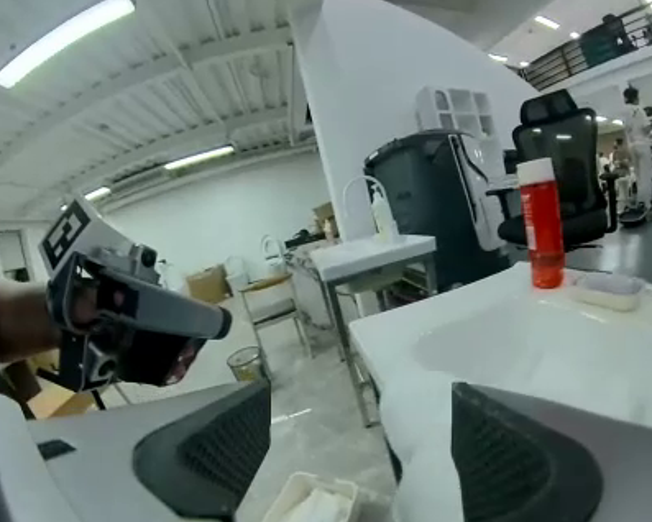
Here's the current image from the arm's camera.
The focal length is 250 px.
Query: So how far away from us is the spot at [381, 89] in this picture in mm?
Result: 2450 mm or so.
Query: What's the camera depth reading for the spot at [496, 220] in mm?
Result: Its depth is about 1394 mm.
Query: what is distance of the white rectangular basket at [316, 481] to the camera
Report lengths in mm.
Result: It's about 713 mm away.
